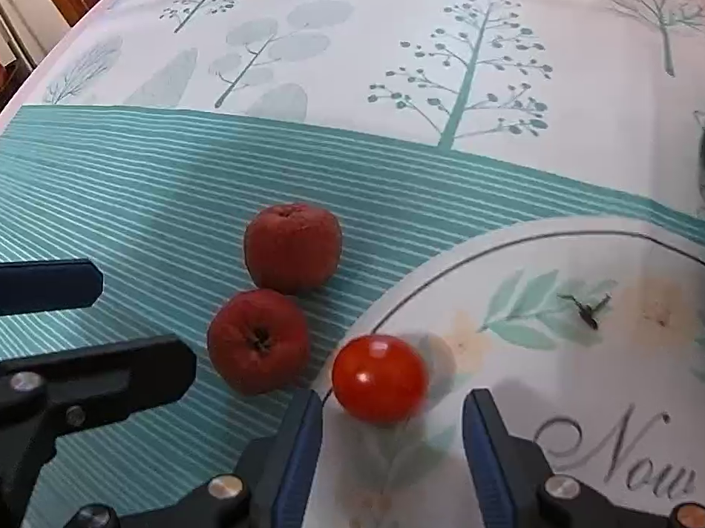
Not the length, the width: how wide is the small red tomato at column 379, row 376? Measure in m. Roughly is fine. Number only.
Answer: 0.03
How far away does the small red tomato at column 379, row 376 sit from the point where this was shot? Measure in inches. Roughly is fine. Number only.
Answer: 5
